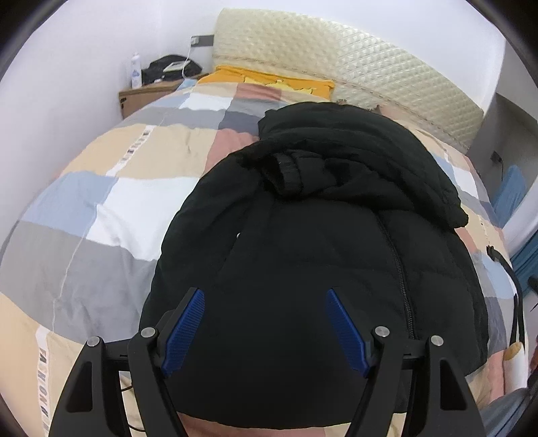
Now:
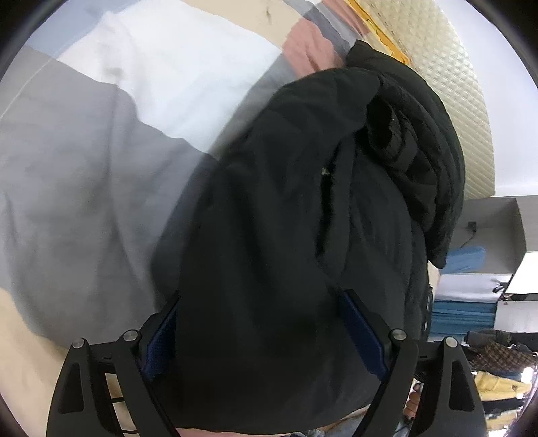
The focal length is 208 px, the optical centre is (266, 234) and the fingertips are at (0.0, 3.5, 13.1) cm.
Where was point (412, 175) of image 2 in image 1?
[342, 181]
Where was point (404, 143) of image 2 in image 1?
[299, 170]
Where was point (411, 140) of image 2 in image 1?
[308, 161]
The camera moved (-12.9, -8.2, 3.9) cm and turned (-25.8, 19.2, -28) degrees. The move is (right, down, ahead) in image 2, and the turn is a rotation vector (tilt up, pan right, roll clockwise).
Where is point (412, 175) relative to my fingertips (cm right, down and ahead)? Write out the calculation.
Same point in image 1: (342, 181)
Lens distortion: too large to triangulate
Depth by eye ≈ 22.4 cm
Right of the camera ≈ 19.9 cm
Down from the camera ≈ -8.0 cm
Offset = (right, down, depth) - fingertips = (19.9, -8.0, 22.4) - (0.0, 3.5, 13.1) = (19.9, -11.5, 9.3) cm
Between the fingers? no
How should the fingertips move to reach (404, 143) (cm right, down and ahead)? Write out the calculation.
Same point in image 1: (299, 170)
Lens distortion: too large to triangulate
Depth by eye ≈ 18.1 cm
Right of the camera ≈ 15.6 cm
Down from the camera ≈ -10.3 cm
Offset = (right, down, depth) - fingertips = (15.6, -10.3, 18.1) - (0.0, 3.5, 13.1) = (15.6, -13.8, 5.0) cm
Between the fingers? no
